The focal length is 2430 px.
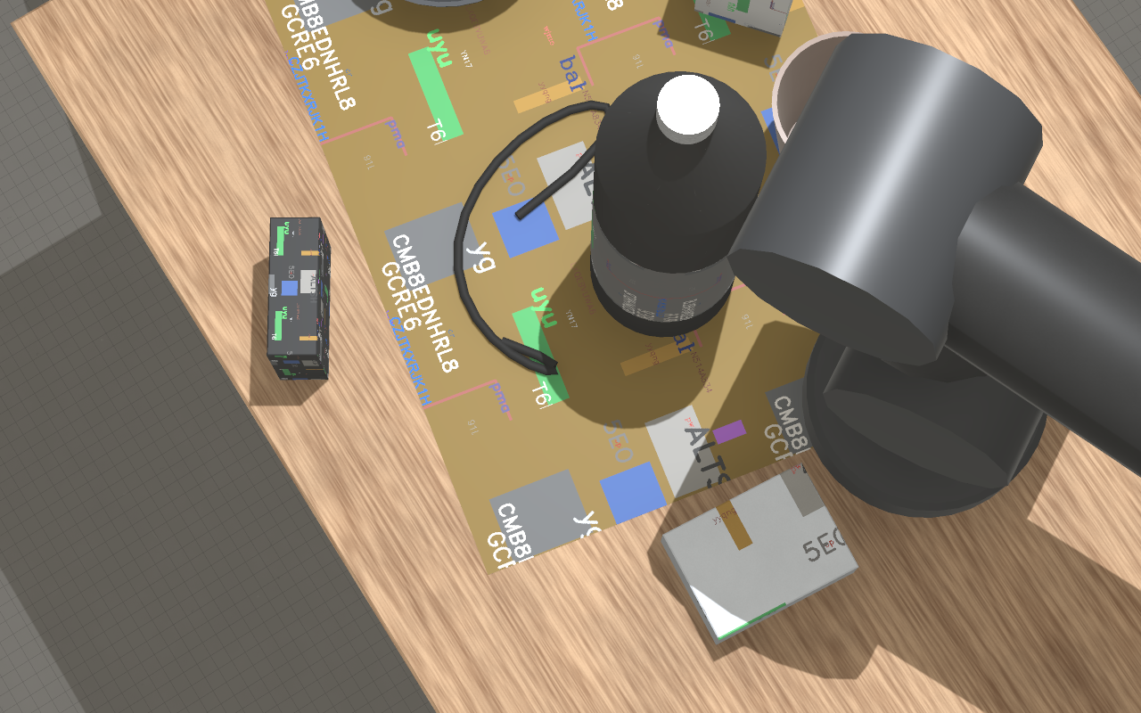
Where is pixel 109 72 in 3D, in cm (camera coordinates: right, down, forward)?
(-28.4, -17.5, 149.7)

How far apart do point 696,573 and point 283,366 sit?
26.8 centimetres

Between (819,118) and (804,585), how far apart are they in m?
0.369

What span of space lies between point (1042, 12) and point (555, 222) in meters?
0.331

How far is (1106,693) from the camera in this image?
1418mm

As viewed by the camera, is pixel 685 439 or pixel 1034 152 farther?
pixel 685 439

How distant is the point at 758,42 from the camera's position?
1502 mm

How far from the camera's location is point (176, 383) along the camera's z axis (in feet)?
7.394

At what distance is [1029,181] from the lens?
1.484 meters

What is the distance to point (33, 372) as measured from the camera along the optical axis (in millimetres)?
2256

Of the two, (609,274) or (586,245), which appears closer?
(609,274)

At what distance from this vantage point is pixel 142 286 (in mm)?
2274

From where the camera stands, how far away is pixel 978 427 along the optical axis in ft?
4.079

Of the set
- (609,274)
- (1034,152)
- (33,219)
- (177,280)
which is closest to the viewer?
(1034,152)

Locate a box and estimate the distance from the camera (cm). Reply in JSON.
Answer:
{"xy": [299, 299], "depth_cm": 139.6}

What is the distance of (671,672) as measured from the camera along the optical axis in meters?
1.420

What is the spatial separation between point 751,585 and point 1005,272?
357mm

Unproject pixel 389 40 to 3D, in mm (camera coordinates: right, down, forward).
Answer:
(-112, -195, 1502)
